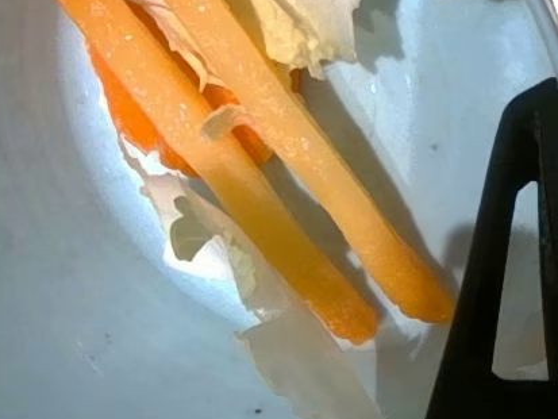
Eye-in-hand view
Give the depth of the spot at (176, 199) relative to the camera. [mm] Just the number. 163
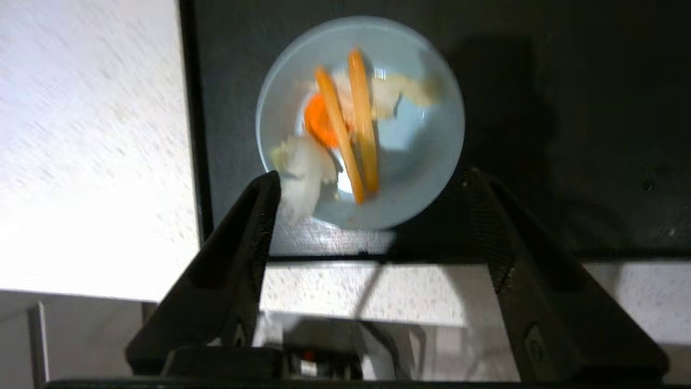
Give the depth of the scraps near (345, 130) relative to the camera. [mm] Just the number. 245
